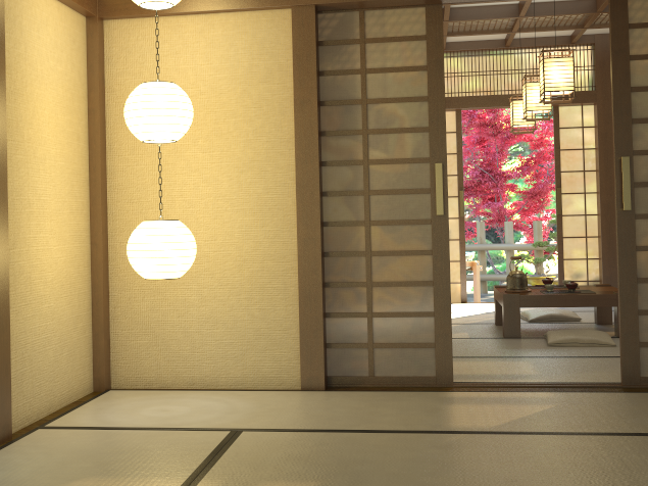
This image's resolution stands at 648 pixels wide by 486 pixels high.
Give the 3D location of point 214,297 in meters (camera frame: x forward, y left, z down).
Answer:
(5.35, 0.65, 0.32)

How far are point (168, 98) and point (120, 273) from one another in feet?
4.42

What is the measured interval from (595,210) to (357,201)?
5810 mm

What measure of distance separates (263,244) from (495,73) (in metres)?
5.92

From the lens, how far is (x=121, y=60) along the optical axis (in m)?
5.38

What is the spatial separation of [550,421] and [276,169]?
2.07 metres

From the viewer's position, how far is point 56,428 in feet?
14.2

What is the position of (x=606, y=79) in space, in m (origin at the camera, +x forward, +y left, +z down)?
(10.17, -3.14, -1.83)

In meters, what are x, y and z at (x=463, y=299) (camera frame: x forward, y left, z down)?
(10.60, -1.61, 0.65)

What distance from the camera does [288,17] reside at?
17.3 feet

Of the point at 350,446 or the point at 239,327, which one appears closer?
the point at 350,446

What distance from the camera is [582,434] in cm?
407

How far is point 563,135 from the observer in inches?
411

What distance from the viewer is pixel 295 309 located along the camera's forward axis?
5303 millimetres

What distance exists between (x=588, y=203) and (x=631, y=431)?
6652 mm

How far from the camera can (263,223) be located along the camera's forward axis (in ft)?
17.4

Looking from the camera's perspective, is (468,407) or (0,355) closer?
(0,355)

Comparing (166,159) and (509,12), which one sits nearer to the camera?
(166,159)

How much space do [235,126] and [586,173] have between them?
6199 mm

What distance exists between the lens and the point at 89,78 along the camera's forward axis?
17.4 ft

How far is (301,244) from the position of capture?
524 centimetres

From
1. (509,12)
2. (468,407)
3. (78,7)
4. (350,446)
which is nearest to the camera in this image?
(350,446)

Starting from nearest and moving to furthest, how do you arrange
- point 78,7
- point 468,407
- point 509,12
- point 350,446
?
1. point 350,446
2. point 468,407
3. point 78,7
4. point 509,12
